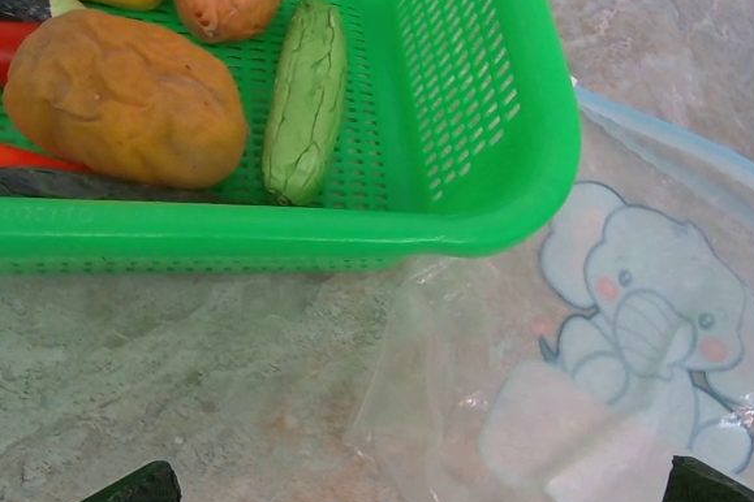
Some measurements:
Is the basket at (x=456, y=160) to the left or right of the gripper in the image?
Right

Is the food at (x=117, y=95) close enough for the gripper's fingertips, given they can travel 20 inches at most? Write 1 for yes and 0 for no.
1

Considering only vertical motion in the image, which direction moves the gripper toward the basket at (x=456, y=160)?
Up

